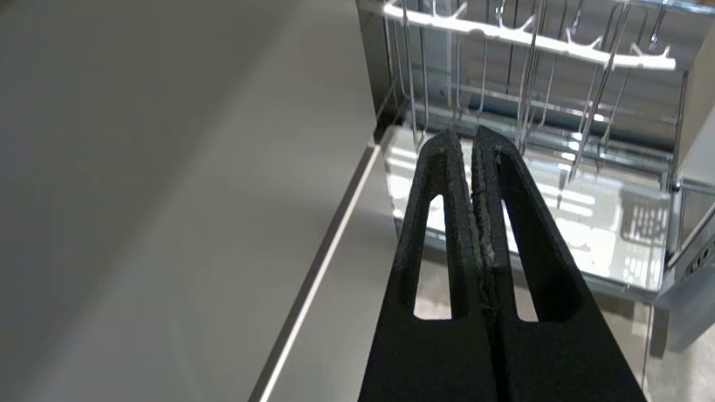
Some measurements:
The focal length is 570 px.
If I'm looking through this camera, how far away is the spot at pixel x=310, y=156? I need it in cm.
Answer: 42.0 cm
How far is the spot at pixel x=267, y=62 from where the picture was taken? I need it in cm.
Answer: 32.7 cm
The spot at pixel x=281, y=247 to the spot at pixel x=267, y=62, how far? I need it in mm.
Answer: 139 mm
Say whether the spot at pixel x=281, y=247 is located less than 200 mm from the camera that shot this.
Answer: no
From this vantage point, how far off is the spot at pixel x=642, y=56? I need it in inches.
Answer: 19.2 in
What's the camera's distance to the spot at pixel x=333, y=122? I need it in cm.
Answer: 44.4 cm
